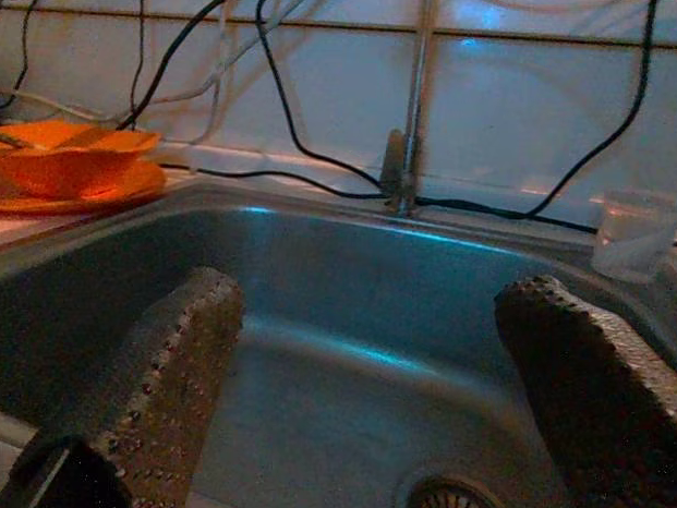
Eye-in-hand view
Quick one: depth of the drain at (451,497) in inches?
14.8

Now find how far the drain at (451,497) is from the spot at (97,60). Give it in inches.
26.7

What distance separates the spot at (69,234) from the camera in inches?
14.8

Less than 12 inches from the camera: is that where the spot at (355,365) is? Write 1 for yes and 0 for no.
0

Which is further into the scene, the spot at (462,236) or the spot at (382,202)?
spot at (382,202)

From the spot at (382,202), how far is the spot at (462,236) in inches?
4.5

